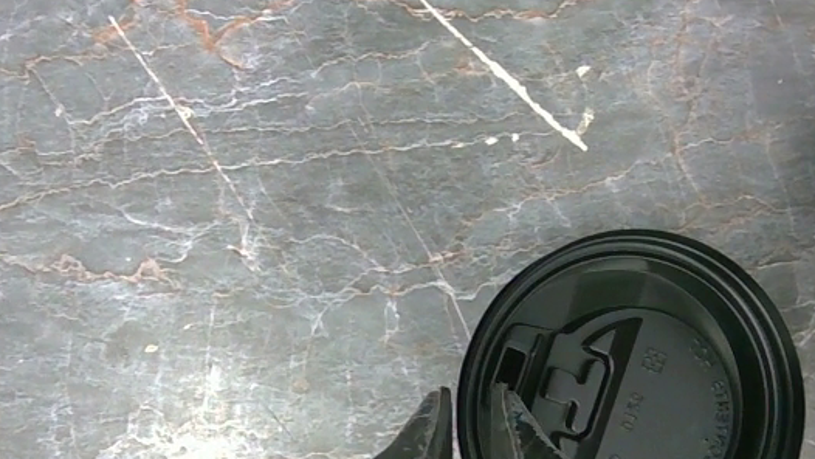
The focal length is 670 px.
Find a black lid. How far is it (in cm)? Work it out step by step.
Location: (634, 338)
Edge pixels: (462, 372), (800, 376)
Span in the image = √((800 − 462)² + (376 − 372)²) = 338 px
True span ≈ 8.5 cm
Distance = focal length × true span / span in the image = 670 × 8.5 / 338 = 16.8 cm
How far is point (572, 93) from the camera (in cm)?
19.7
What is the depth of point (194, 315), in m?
0.192
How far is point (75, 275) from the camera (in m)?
0.191
